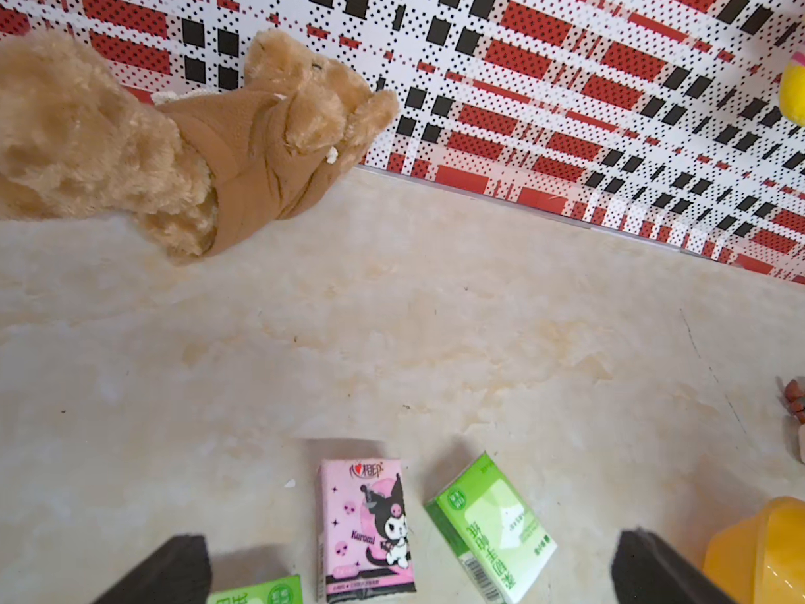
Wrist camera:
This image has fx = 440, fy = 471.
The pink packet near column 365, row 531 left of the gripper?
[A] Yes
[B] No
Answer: [A]
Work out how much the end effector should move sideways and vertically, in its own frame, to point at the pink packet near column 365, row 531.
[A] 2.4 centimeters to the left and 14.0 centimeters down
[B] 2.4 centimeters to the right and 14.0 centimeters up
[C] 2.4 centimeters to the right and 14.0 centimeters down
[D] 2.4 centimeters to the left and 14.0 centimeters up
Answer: [A]
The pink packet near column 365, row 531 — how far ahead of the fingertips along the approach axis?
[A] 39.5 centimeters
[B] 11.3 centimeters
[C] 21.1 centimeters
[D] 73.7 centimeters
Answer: [B]
